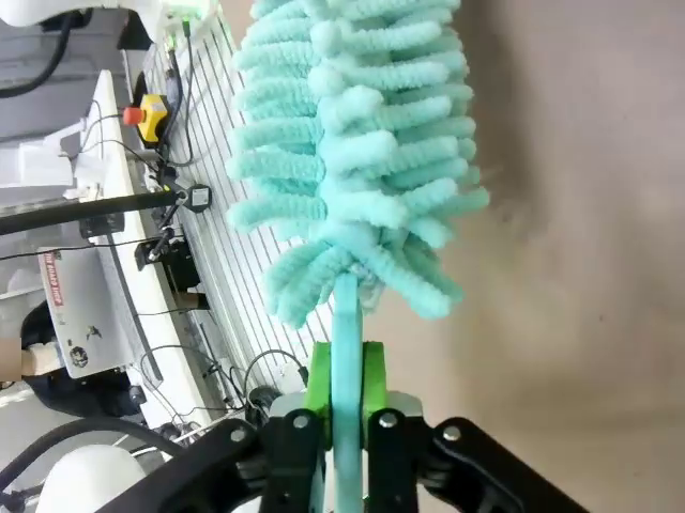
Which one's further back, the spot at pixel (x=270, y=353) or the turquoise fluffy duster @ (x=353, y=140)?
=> the spot at pixel (x=270, y=353)
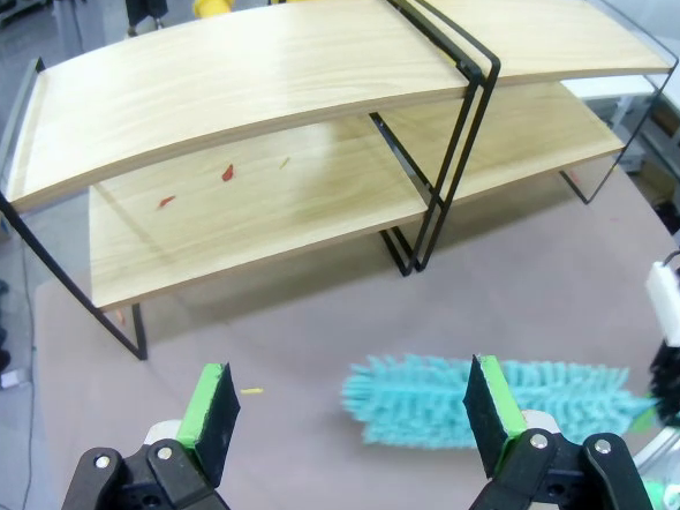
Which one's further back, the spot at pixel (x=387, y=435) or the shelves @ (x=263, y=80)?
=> the spot at pixel (x=387, y=435)
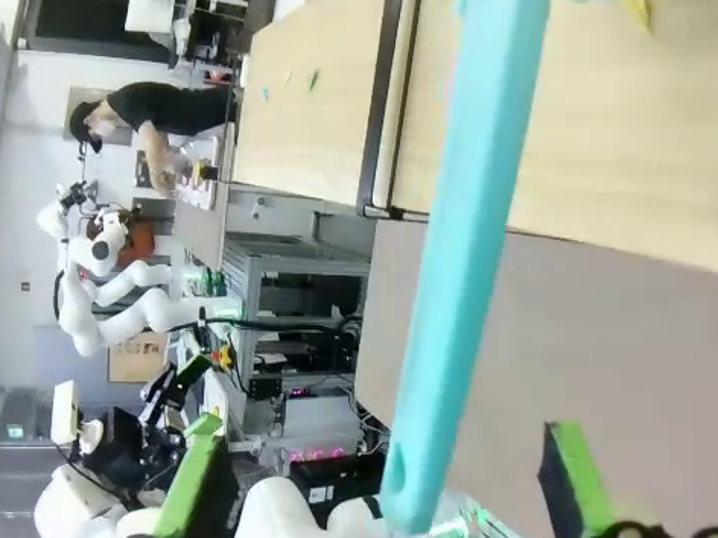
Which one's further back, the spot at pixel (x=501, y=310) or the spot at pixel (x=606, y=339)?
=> the spot at pixel (x=501, y=310)
